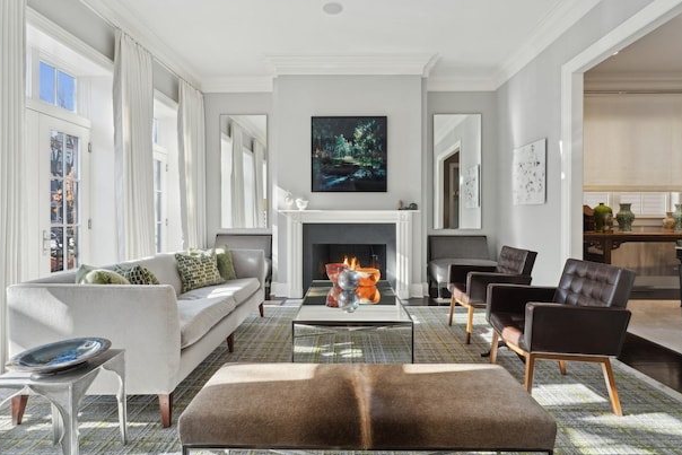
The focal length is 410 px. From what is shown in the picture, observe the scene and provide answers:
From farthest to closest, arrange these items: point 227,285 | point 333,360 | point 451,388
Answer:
point 227,285, point 333,360, point 451,388

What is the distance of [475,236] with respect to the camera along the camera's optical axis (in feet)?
19.2

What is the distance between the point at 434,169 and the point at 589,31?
2.64m

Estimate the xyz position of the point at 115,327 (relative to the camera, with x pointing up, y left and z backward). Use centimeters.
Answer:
(-52, 116, -212)

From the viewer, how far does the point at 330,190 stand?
5.36 m

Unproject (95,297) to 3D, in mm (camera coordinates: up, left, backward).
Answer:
(-360, 1263, -2124)

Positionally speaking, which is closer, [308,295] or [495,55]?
[308,295]

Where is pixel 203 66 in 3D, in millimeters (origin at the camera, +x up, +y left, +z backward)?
(2151, 1824, -5437)

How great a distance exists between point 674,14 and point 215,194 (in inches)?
210

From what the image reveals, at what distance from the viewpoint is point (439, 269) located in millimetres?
5165

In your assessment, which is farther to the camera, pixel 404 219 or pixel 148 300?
pixel 404 219

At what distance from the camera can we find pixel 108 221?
13.5ft

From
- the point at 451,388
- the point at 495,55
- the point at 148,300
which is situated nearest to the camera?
the point at 451,388

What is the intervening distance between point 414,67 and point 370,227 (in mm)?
2120

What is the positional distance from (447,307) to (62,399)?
155 inches

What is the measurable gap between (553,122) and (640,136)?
91.0 inches

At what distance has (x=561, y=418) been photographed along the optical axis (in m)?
2.16

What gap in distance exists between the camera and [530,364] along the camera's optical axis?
2304 millimetres

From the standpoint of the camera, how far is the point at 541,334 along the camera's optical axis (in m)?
2.25

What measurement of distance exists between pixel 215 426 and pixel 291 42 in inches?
172

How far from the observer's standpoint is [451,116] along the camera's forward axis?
5.90 m

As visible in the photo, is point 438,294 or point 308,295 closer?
point 308,295

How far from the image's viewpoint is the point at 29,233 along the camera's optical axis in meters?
3.29
